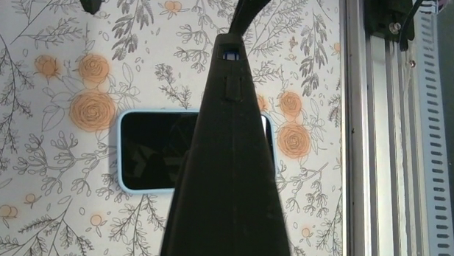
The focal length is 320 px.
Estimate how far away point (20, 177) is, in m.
0.259
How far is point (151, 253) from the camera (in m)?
0.278
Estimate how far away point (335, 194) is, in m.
0.345
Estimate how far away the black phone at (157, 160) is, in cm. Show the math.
Real size ≈ 7.4 cm
Opposite edges: (157, 110), (157, 192)
Apparent size = 192 - 110 = 82 px
Depth = focal length × real size / apparent size = 320 × 7.4 / 82 = 28.9 cm
